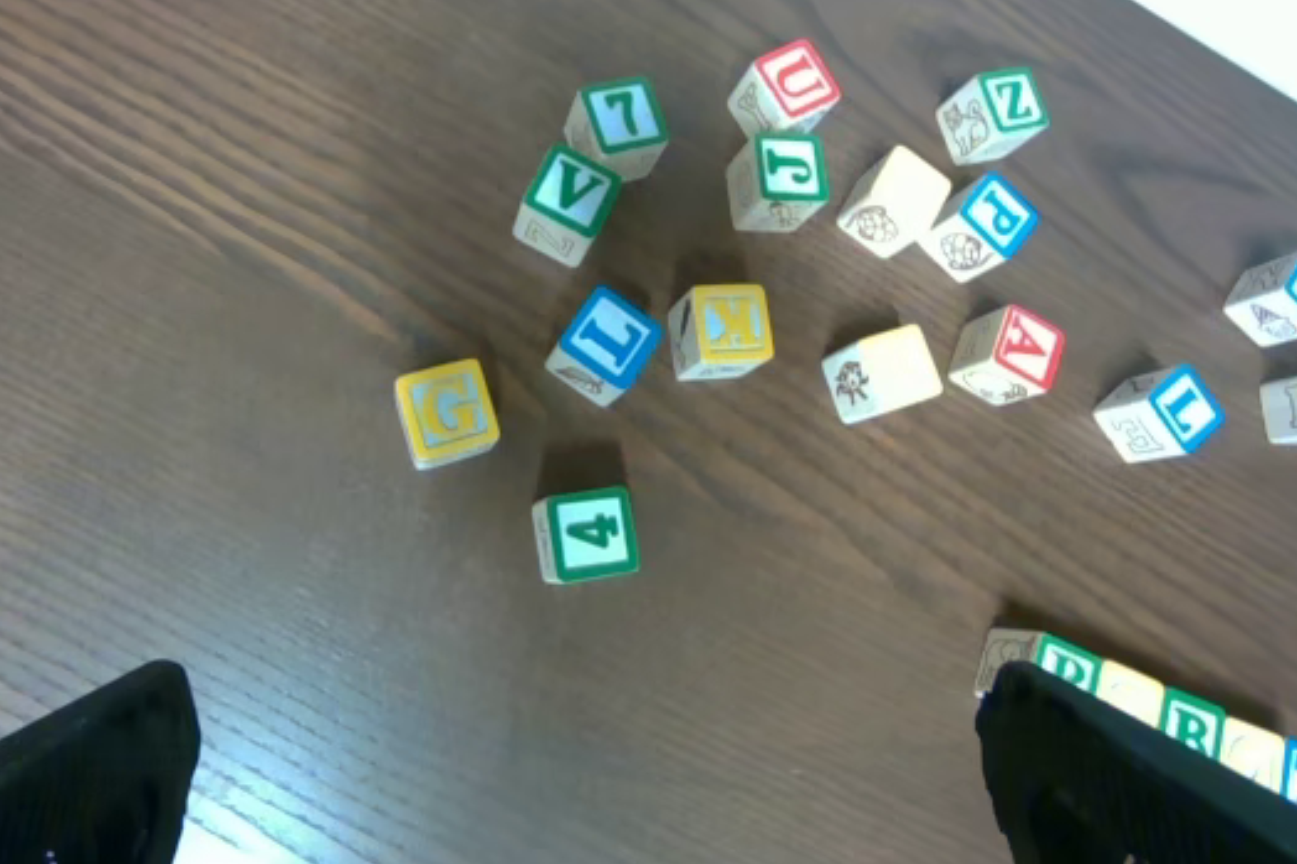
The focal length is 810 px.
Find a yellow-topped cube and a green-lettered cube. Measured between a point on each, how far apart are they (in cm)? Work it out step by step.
Yellow-topped cube: at (441, 394), depth ≈ 27.8 cm
Green-lettered cube: at (585, 533), depth ≈ 28.0 cm
Gap in the image plane ≈ 6.9 cm
Depth gap = 28.0 − 27.8 = 0.2 cm
Distance = √(gap in the image plane² + depth gap²) = √(6.9² + 0.2²) = 6.9 cm
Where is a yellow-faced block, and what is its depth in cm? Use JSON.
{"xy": [1147, 694], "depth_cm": 31.5}
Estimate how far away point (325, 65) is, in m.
0.322
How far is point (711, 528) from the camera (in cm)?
32.2
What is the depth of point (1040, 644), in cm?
31.0
